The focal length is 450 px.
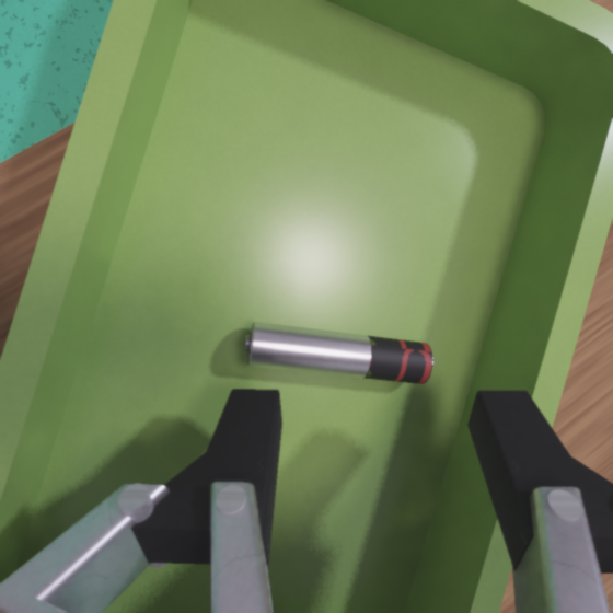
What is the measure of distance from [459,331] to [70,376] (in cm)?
9.6

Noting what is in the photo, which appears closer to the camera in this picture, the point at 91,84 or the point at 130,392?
the point at 91,84

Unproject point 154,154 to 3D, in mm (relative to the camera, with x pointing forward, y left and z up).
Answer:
(105, 35, 35)

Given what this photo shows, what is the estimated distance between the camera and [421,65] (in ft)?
0.379

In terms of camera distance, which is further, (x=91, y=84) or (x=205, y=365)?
(x=205, y=365)

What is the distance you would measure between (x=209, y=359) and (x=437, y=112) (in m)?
0.086

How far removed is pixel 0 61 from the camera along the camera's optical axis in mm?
102

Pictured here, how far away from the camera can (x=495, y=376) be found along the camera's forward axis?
0.112 m

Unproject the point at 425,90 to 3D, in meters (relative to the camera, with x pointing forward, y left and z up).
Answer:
(0.116, -0.031, 0.056)

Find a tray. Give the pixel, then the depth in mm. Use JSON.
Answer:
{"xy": [315, 223], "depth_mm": 112}

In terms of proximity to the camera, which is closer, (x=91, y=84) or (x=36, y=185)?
(x=91, y=84)

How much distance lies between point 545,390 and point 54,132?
126mm

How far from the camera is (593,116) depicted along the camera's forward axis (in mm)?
105

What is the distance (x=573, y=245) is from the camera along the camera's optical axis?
9.9 cm

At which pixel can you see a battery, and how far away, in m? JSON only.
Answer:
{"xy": [337, 354], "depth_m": 0.103}

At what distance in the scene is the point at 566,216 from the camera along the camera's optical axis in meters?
0.104

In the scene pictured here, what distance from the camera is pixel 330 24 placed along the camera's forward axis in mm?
111

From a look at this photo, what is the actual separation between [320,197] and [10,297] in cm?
7.6

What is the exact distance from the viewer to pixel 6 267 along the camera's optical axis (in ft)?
0.337
